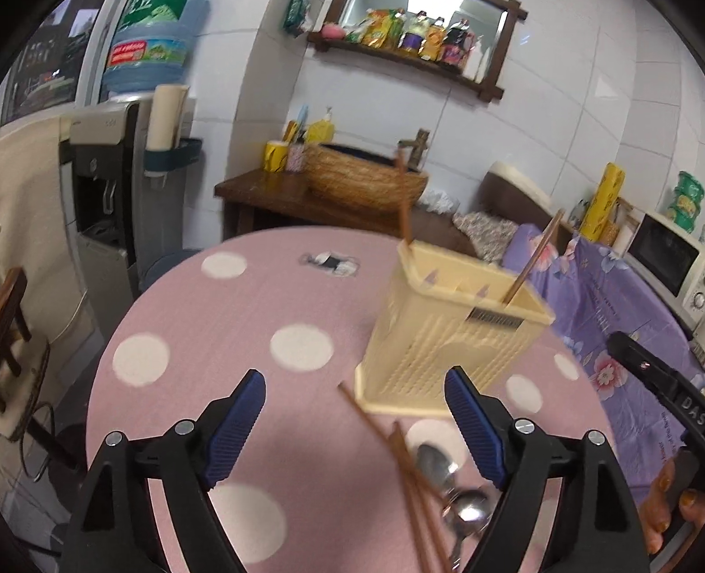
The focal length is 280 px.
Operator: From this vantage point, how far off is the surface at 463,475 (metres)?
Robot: Approx. 0.212 m.
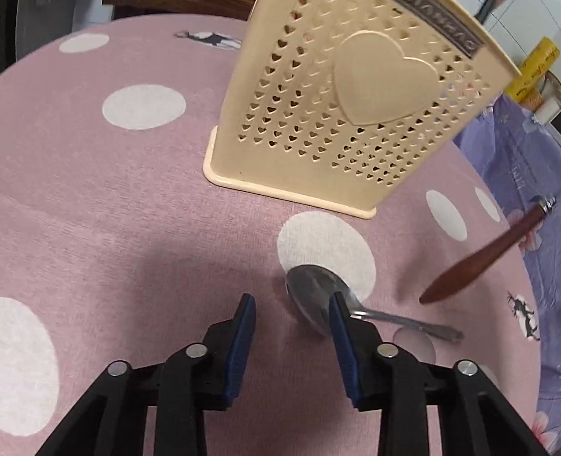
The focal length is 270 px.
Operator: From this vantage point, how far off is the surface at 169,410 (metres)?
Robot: Approx. 0.052 m.
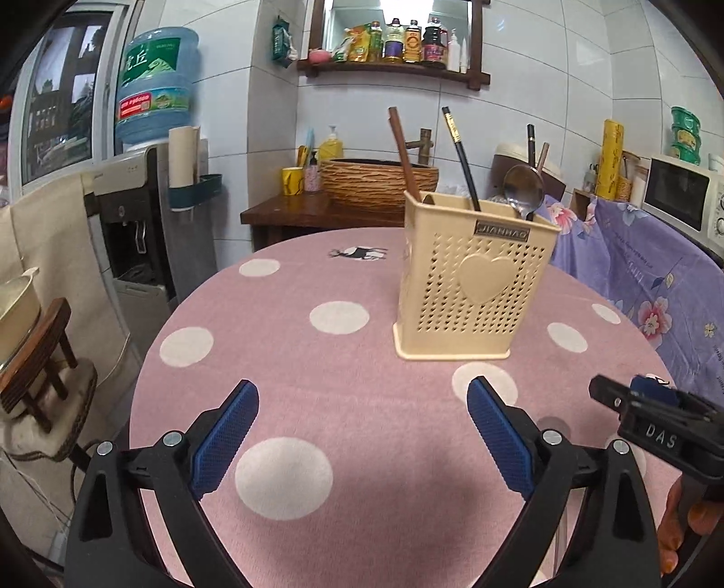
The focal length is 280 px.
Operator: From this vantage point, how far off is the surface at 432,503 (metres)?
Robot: Approx. 0.151 m.
